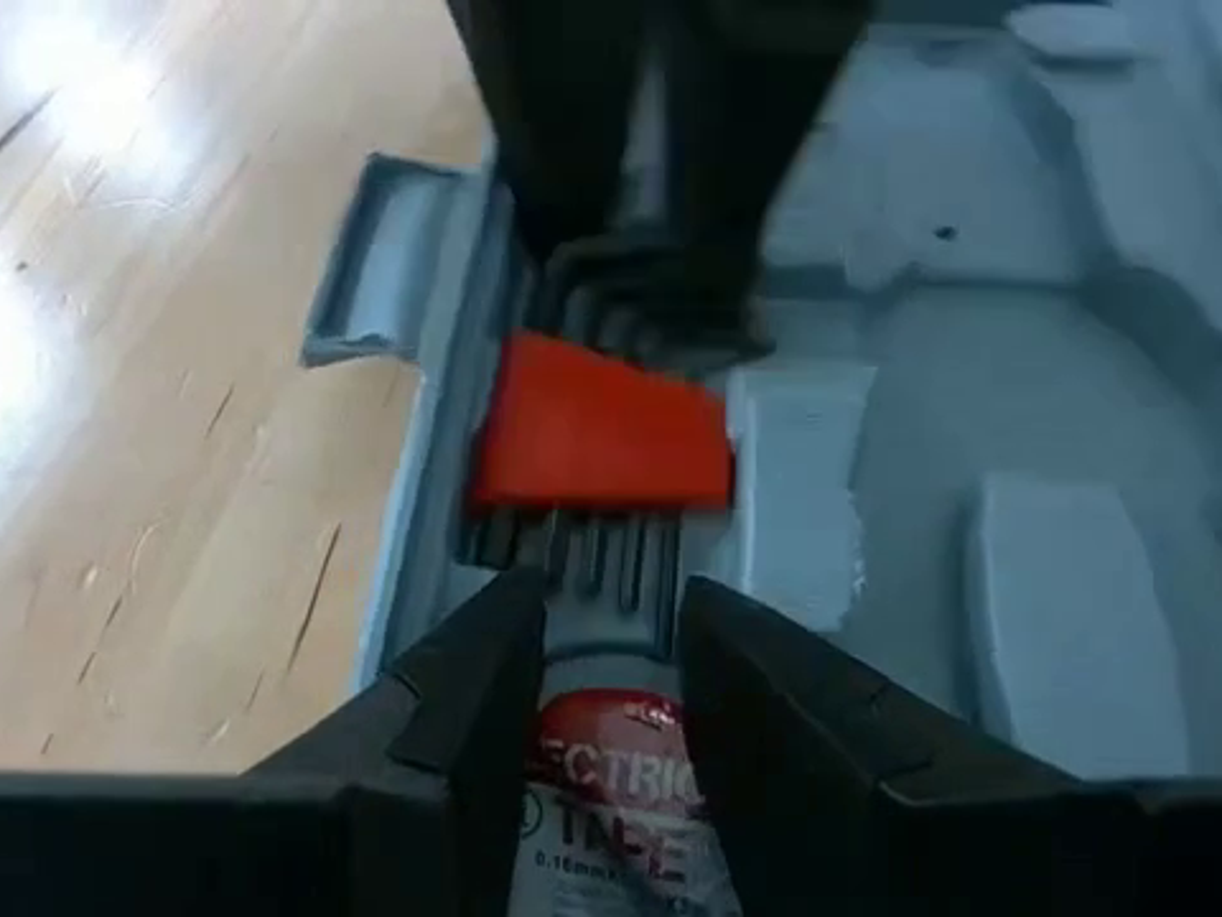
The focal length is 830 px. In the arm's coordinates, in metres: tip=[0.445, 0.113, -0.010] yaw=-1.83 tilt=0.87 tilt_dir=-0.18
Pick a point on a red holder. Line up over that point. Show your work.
Red holder: at (599, 434)
Where the gripper would land: (605, 612)
Gap right in the image ≈ 0.001 m
Gap up in the image ≈ 0.025 m
Image right, in the arm's axes = (cos(yaw), sin(yaw)) = (cos(-1.83), sin(-1.83)) = (-0.256, -0.967)
Image up, in the arm's axes = (-sin(yaw), cos(yaw)) = (0.967, -0.256)
Move = gap right · image right + gap up · image up = 0.001 · (-0.256, -0.967) + 0.025 · (0.967, -0.256) = (0.024, -0.007) m
Goal = tip + move = (0.445, 0.113) + (0.024, -0.007) = (0.469, 0.106) m
Length of the move = √(0.024² + (-0.007)²) = 0.025 m
Already lined up (within 0.02 m)? 0.025 ≥ 0.02, so no
